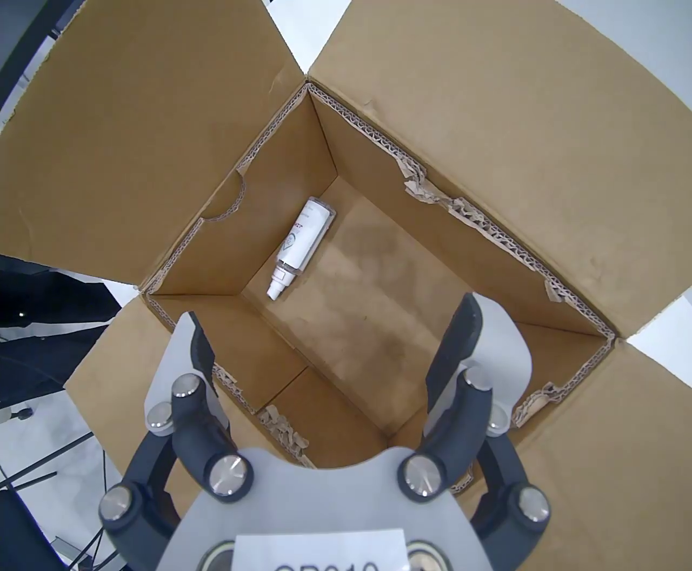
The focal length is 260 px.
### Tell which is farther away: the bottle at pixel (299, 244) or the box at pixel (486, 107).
bottle

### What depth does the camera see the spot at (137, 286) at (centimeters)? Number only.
22.6

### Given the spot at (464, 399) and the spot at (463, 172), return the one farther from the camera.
spot at (463, 172)

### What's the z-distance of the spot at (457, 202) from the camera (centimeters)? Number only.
18.5

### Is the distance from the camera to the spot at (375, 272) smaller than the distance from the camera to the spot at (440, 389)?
No

